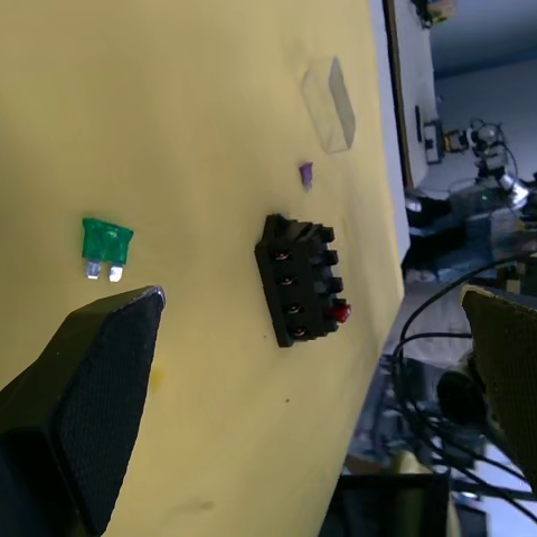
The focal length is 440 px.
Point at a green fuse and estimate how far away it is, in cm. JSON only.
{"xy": [104, 243], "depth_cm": 14.3}
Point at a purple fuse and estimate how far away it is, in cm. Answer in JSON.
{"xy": [305, 175], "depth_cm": 31.1}
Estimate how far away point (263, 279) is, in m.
0.244
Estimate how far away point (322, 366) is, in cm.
31.8
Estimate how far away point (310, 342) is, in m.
0.300
